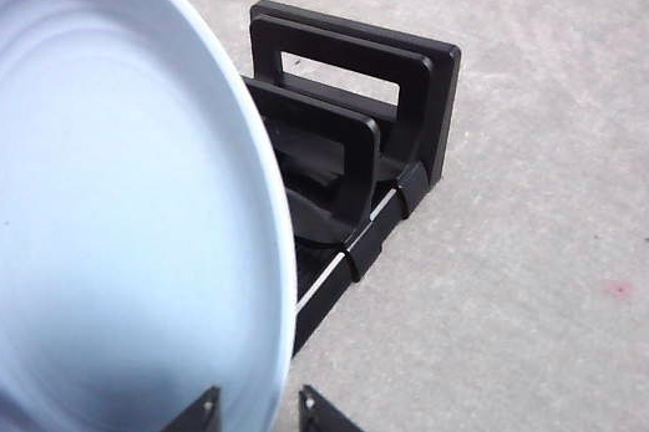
**Question:** Is the plate @ column 94, row 245 on the gripper's line, within 2.4 centimetres? Reply YES or NO.
**Answer:** NO

**Question:** Suppose you drive the end effector forward by 3 centimetres. Would you still come up short of the plate @ column 94, row 245? Reply YES or NO.
**Answer:** YES

